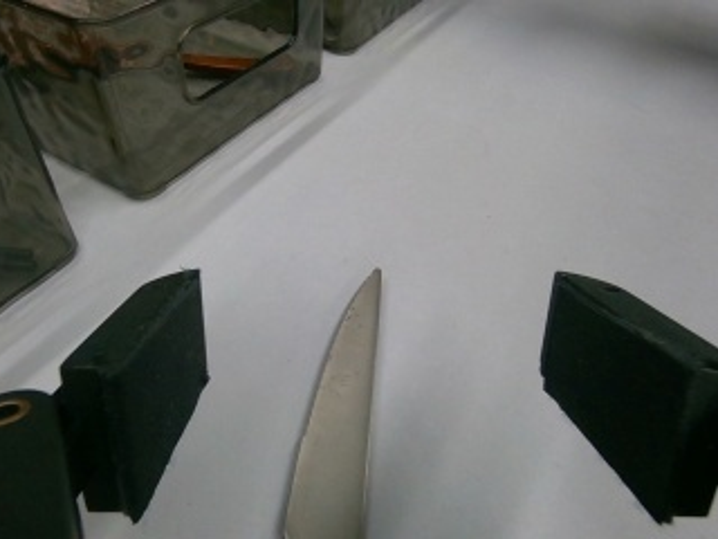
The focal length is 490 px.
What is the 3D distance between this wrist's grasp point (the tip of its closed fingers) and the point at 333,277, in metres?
0.080

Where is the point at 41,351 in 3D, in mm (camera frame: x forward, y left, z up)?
(157, 107, -28)

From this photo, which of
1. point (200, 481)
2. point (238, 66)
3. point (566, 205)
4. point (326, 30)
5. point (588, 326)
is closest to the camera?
point (588, 326)

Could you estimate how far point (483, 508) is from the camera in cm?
14.1

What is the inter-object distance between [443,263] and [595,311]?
0.397 feet

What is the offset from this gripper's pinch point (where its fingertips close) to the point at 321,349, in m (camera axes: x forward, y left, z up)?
(0.056, 0.016, -0.020)

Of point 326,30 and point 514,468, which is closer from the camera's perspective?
point 514,468

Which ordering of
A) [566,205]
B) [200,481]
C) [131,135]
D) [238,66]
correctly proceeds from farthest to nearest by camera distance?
1. [238,66]
2. [566,205]
3. [131,135]
4. [200,481]

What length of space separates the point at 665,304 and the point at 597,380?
144mm

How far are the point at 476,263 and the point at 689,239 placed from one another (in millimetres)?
106

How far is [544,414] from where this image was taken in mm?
163

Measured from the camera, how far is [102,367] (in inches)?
2.49

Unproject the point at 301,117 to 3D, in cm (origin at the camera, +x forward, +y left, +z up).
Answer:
(26.6, 3.2, 8.3)

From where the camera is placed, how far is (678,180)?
0.851ft

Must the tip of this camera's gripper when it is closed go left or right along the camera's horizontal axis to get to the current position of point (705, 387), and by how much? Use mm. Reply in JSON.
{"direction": "right", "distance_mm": 42}

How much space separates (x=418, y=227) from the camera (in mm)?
216

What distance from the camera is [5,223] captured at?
0.502 feet

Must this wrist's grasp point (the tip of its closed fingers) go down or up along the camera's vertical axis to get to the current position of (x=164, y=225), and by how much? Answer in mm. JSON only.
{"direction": "up", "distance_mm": 26}

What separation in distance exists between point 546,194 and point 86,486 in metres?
0.228

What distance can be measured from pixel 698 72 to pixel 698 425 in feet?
1.218

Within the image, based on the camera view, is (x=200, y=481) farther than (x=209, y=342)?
No

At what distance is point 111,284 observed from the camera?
0.586 ft

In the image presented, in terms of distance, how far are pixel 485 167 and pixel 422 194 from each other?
4.3 cm

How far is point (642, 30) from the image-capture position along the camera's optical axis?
388 mm

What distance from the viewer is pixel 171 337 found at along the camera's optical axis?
8.0cm

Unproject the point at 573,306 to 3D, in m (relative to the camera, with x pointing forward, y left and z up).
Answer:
(0.089, -0.038, -0.007)

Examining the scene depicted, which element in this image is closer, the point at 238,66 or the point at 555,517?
the point at 555,517
